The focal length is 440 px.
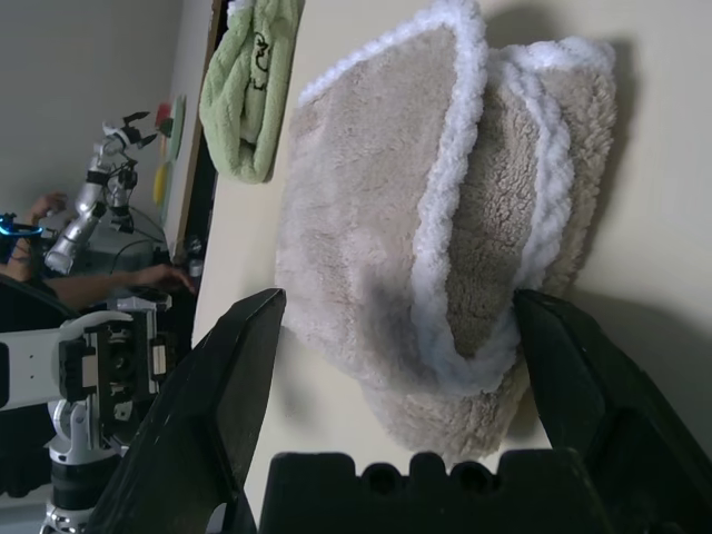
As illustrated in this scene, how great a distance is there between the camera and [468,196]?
4.76 inches

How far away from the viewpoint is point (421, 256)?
12.0cm

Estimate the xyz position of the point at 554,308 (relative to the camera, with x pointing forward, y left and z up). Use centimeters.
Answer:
(10.2, -4.7, -1.0)

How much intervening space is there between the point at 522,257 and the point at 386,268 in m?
0.038

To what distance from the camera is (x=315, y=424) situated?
9.62 inches

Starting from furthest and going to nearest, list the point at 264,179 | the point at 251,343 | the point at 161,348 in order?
the point at 264,179 → the point at 161,348 → the point at 251,343

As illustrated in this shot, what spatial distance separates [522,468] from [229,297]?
428 millimetres

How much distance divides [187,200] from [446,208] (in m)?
1.119

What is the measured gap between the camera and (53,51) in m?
1.769

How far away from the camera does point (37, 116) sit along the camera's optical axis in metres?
1.809

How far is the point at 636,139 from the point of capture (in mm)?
107

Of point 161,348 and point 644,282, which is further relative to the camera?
point 161,348

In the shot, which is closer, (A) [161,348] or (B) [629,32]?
(B) [629,32]

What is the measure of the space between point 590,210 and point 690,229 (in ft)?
0.077

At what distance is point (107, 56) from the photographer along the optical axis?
6.084 ft

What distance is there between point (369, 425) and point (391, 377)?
0.075 meters

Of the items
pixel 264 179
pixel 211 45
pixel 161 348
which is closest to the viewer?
pixel 161 348

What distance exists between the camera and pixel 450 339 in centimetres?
11.5

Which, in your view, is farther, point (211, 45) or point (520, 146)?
point (211, 45)

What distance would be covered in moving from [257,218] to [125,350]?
0.597 ft

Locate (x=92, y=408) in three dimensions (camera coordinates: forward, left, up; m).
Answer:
(0.250, 0.147, -0.081)

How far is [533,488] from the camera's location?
62 millimetres

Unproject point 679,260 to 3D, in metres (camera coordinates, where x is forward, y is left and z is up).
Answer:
(0.095, -0.072, 0.001)
